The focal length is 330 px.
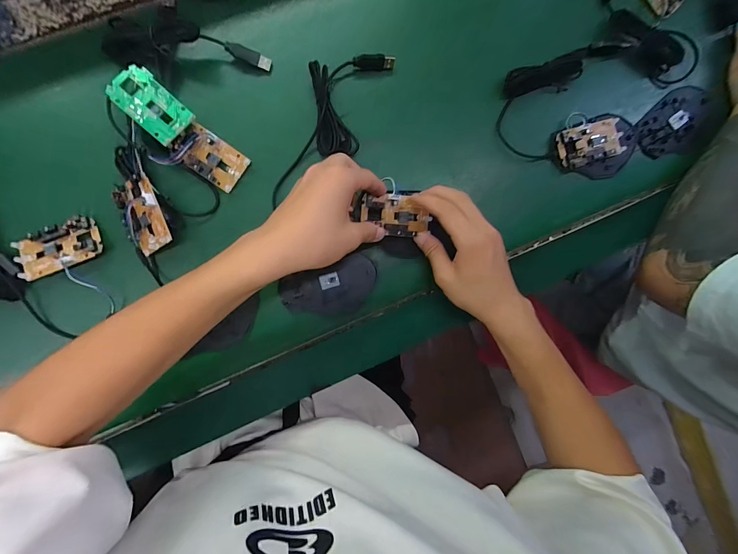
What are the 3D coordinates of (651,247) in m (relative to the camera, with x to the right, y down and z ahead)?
(0.354, -0.038, 0.414)

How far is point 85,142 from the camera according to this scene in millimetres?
364

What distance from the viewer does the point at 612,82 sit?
0.430m

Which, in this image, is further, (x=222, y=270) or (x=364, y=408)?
(x=364, y=408)

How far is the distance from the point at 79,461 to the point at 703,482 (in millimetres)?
2157

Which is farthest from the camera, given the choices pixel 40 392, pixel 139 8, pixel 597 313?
pixel 597 313

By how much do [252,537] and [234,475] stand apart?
123mm

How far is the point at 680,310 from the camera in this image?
1.243 ft

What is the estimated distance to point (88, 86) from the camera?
356mm

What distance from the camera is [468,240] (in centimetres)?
31.3

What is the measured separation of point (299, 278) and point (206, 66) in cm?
25.8

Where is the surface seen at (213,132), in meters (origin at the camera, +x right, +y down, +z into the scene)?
(-0.173, -0.161, 0.367)

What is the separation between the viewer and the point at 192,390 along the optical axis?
368 millimetres

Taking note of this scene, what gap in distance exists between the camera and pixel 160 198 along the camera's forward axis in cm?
34.2

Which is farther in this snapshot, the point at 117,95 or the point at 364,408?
the point at 364,408

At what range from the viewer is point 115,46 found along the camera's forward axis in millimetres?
349

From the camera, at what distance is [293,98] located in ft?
1.240

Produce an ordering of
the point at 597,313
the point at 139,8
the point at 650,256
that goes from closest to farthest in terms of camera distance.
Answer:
the point at 139,8 < the point at 650,256 < the point at 597,313

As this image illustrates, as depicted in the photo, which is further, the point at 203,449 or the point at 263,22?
the point at 203,449

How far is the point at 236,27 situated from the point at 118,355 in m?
0.357

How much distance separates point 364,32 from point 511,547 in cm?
50.7

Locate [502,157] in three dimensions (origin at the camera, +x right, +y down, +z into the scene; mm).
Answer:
(167, -150, 413)

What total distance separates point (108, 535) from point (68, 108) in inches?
16.10
